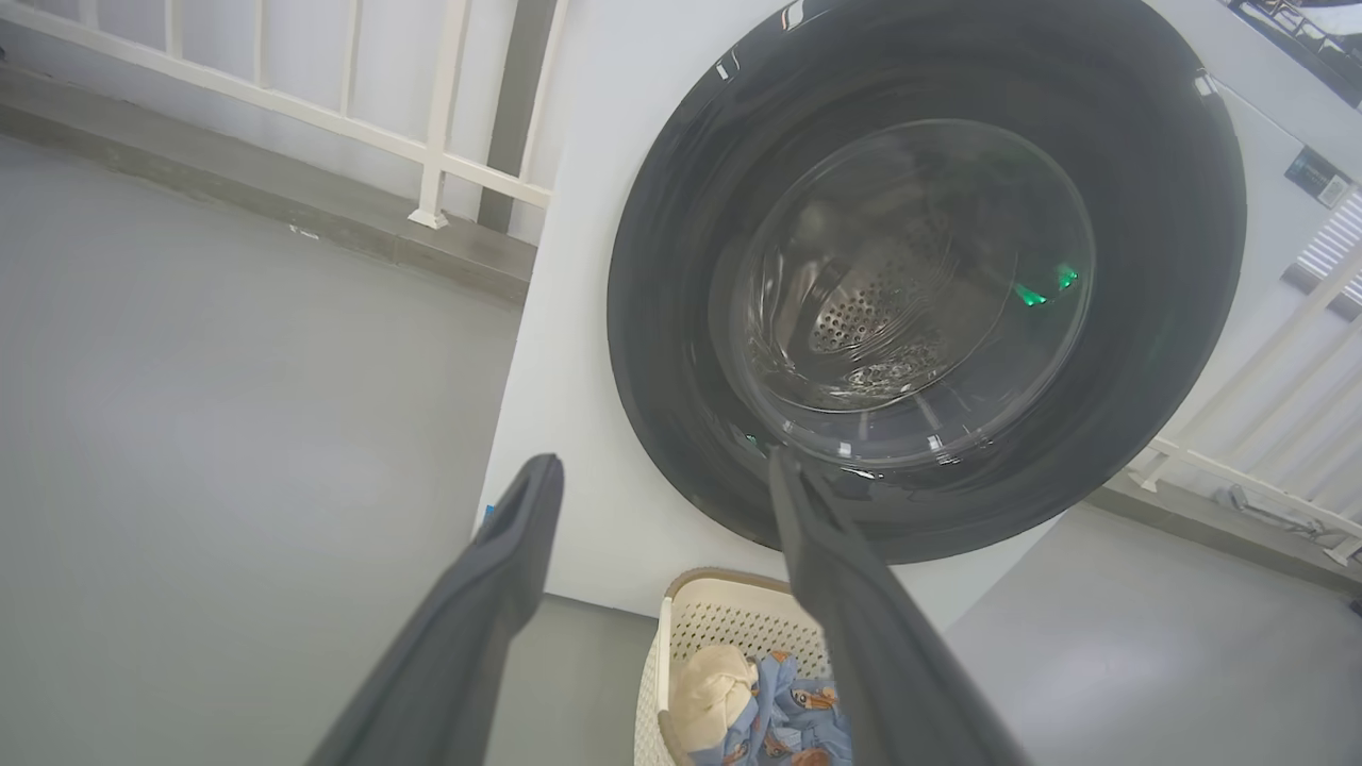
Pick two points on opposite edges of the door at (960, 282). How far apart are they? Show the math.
Real size ≈ 46.9 cm
Edge pixels: (609, 282), (1235, 282)
Size in pixels = 1235 - 609 = 626 px
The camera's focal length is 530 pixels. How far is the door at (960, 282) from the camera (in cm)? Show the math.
Distance = focal length · real size / size in pixels = 530 · 46.9 / 626 = 39.7 cm
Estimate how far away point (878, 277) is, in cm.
46.2
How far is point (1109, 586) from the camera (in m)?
1.196
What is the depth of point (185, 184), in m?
1.081
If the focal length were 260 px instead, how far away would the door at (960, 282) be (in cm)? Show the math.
Distance = focal length · real size / size in pixels = 260 · 46.9 / 626 = 19.5 cm
